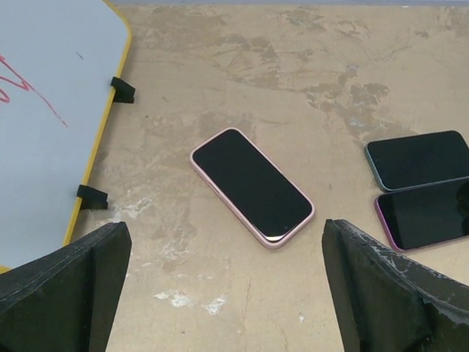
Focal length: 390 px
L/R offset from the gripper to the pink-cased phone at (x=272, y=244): right by 3.4 cm
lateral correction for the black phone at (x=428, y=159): right by 23.9 cm
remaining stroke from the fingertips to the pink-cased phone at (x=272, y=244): 13.3 cm
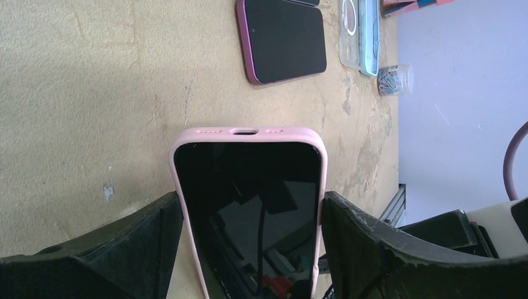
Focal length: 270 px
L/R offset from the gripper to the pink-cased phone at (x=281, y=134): right by 1.4 cm
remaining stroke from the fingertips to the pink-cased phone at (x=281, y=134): 1.1 cm
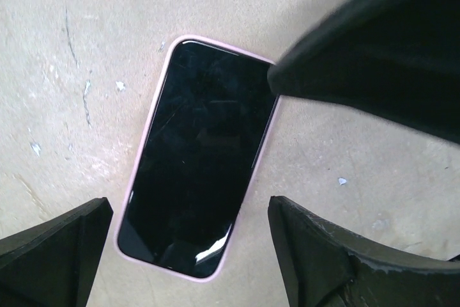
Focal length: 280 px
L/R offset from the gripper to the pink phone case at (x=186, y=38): left by 0.4 cm
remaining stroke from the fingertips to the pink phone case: 9.1 cm
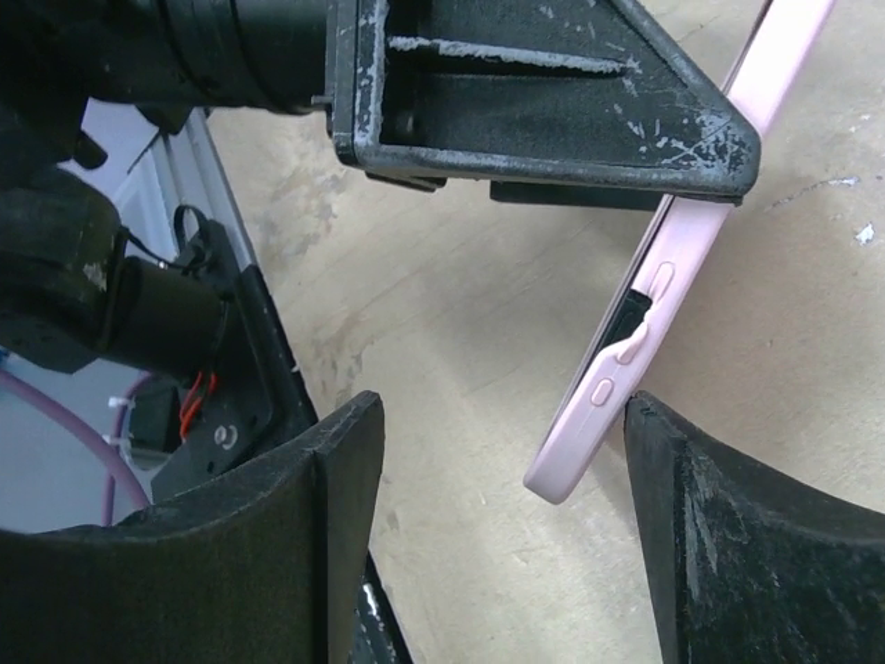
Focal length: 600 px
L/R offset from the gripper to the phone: right by 3.8 cm
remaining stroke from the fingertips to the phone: 1.9 cm
